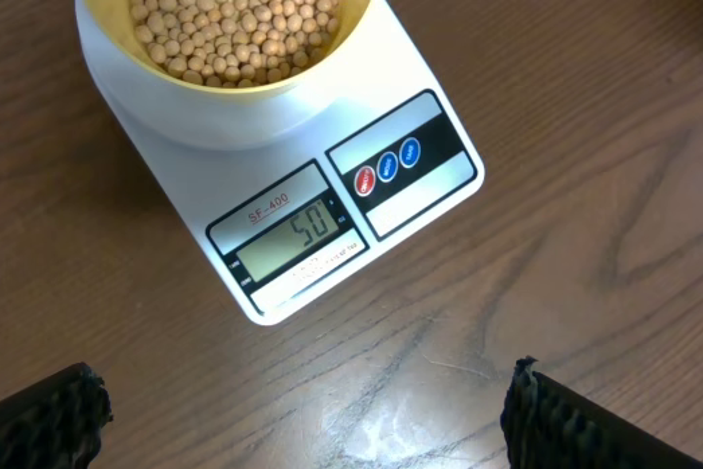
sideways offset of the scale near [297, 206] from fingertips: 0.005 m to the left
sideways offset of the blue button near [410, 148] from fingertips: 0.054 m to the right
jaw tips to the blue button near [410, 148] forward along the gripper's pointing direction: 0.157 m
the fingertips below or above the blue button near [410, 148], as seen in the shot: below
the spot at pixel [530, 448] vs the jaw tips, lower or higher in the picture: lower
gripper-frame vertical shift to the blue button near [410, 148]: 0.016 m up
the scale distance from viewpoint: 0.223 m
